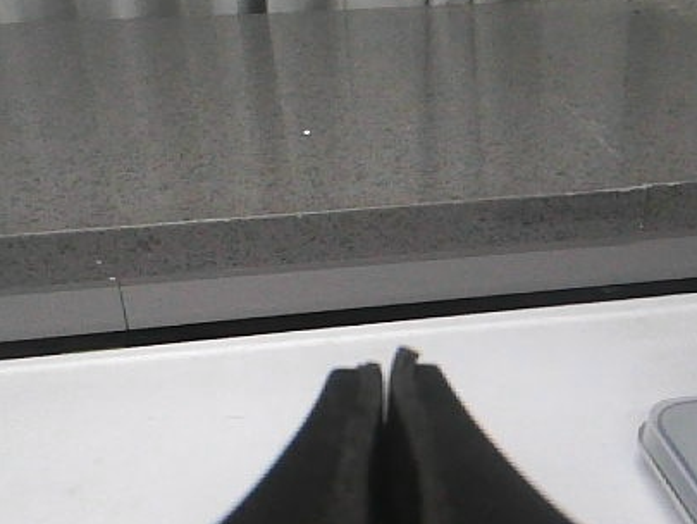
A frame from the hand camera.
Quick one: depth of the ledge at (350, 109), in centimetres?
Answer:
Approx. 74.5 cm
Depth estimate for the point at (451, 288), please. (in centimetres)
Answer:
Approx. 61.5 cm
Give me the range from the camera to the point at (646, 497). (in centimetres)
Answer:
Approx. 46.0 cm
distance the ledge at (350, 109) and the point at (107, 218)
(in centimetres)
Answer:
Approx. 26.4 cm
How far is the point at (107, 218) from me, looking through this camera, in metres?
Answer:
Approx. 0.564 m
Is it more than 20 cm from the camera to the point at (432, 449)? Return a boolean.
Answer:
False
